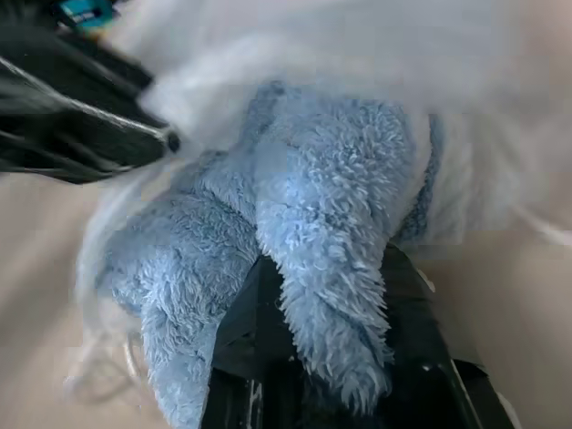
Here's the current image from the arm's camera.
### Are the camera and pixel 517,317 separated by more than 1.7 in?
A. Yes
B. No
A.

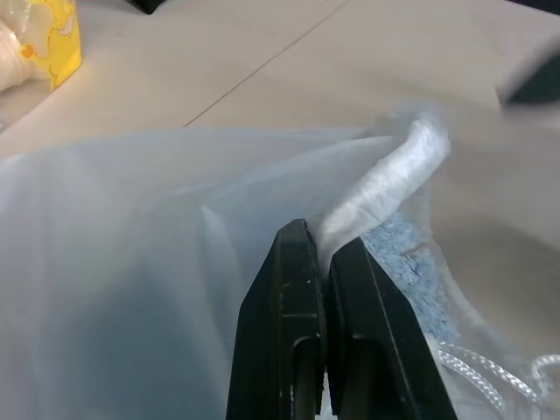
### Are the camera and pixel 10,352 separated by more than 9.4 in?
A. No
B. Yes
A.

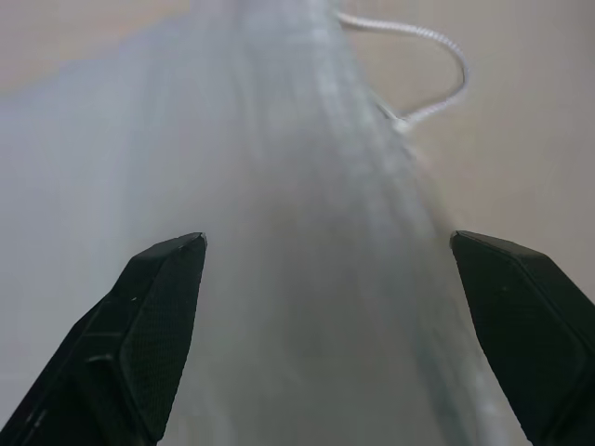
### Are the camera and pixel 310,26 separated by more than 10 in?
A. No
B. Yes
A.

